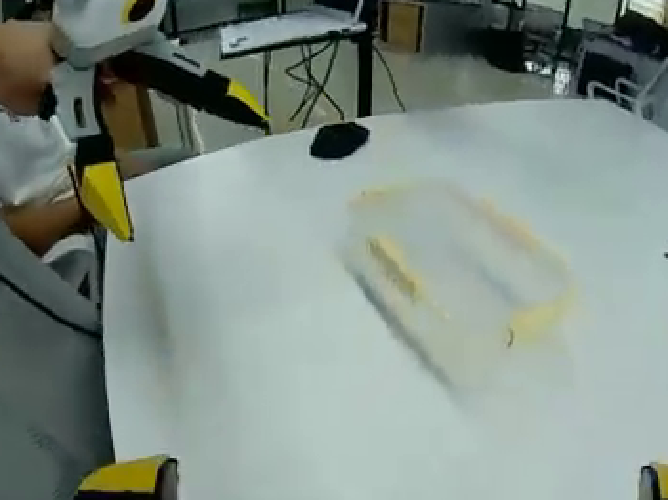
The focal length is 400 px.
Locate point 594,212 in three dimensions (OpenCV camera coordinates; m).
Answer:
(0.327, -0.052, 0.432)

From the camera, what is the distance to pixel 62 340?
0.288m

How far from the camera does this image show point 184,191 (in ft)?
1.668

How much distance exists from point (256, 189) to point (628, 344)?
0.444 meters

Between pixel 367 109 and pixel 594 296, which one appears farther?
pixel 367 109

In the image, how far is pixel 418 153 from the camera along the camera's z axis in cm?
55.6

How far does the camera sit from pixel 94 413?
0.274 m

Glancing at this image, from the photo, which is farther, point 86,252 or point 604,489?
point 86,252

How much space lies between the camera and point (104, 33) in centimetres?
20.2

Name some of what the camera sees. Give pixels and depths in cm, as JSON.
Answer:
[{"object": "container", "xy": [457, 262], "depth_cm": 37.1}]

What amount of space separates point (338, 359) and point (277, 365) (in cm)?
4.7

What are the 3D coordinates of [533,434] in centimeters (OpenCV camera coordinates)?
(13.2, 12.6, 22.7)

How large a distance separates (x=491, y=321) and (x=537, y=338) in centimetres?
4.2

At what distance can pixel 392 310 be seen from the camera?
0.329 m

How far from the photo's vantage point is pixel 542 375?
0.867ft

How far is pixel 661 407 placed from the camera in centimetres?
22.0

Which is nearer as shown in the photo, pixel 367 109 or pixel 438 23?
pixel 367 109

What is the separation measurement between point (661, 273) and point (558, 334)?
0.187 meters
